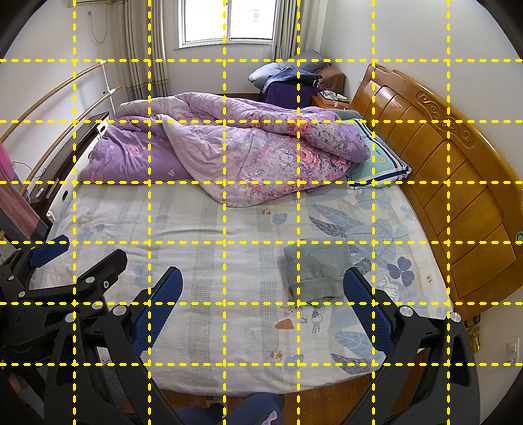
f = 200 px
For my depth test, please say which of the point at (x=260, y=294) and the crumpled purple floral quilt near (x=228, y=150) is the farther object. Checking the point at (x=260, y=294) against the crumpled purple floral quilt near (x=228, y=150), the farther from the camera turns out to be the crumpled purple floral quilt near (x=228, y=150).
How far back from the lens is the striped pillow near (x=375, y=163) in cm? The estimated depth of the striped pillow near (x=375, y=163) from the camera is 104.0 cm.
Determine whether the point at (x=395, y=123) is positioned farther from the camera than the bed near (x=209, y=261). yes
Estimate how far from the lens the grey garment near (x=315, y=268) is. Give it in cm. In camera coordinates, the grey garment near (x=315, y=268) has a depth of 62.9 cm.
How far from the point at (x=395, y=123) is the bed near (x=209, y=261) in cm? distance from the bed near (x=209, y=261) to the point at (x=395, y=123) is roughly 139.3 cm
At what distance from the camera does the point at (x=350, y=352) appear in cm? The point at (x=350, y=352) is at a depth of 51.2 cm.
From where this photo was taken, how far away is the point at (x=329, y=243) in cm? The camera is separated from the point at (x=329, y=243) by 68.6 cm.
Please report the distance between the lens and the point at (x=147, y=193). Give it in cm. The point at (x=147, y=193) lies at roughly 85.6 cm from the camera.
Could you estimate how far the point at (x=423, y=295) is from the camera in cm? Relative to the camera, the point at (x=423, y=295) sits at a depth of 62.7 cm.
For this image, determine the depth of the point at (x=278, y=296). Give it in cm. The point at (x=278, y=296) is at a depth of 64.8 cm.
